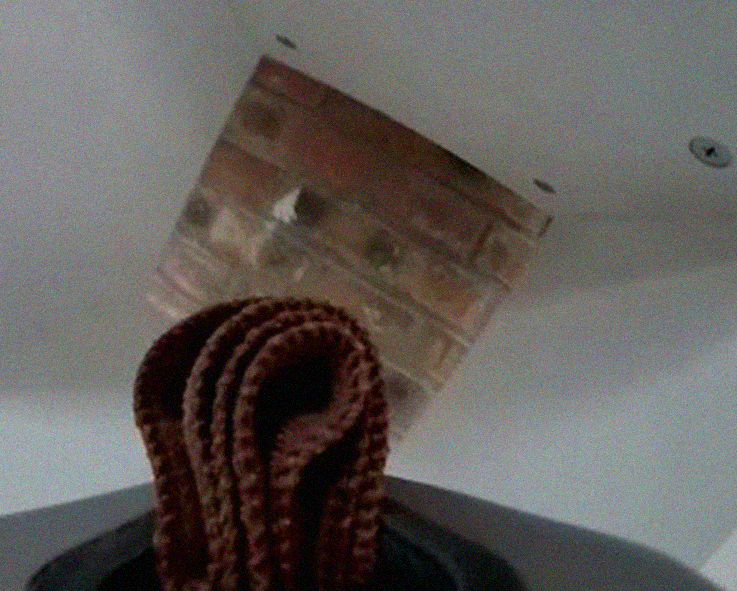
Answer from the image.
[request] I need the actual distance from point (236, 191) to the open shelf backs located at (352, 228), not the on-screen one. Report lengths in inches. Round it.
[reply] 5 inches
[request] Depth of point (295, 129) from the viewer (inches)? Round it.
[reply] 13 inches
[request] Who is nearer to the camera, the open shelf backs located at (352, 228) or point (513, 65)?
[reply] point (513, 65)
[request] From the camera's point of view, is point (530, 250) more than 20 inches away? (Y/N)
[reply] N
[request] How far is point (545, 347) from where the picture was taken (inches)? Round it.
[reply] 8 inches
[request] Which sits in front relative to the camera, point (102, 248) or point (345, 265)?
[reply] point (102, 248)
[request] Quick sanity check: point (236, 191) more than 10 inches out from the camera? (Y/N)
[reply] Y
